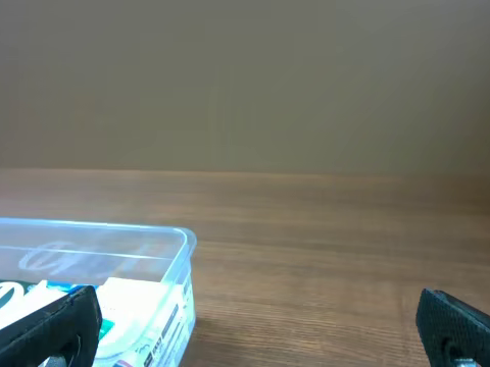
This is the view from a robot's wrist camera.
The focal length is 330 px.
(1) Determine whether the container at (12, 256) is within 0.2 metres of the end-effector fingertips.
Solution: No.
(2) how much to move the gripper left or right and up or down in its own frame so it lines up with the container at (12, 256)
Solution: Left: 0.255 metres; down: 0.131 metres.
